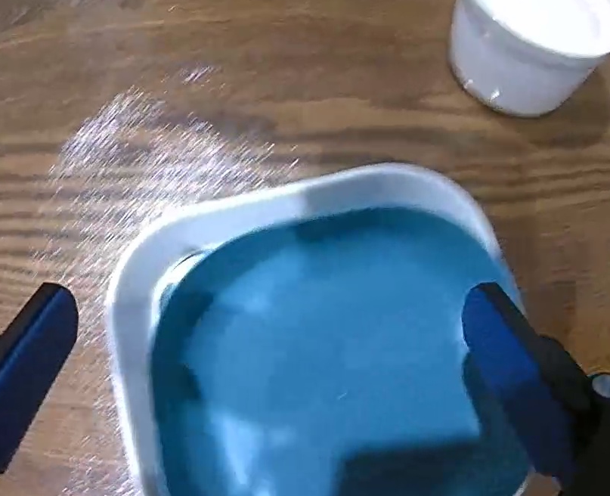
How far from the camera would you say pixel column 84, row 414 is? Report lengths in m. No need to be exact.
0.18 m
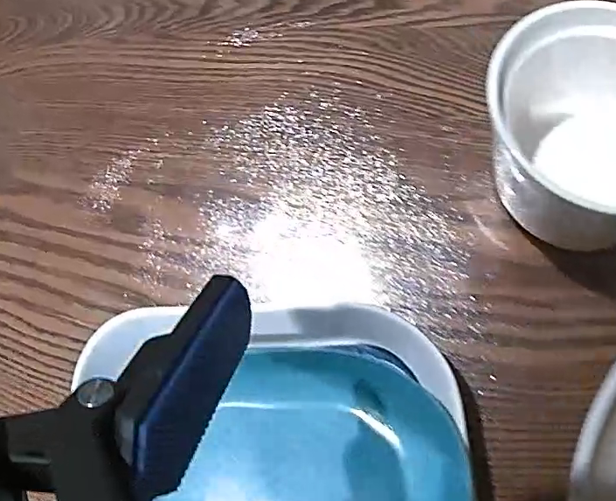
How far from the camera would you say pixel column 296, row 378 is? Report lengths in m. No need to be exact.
0.18 m
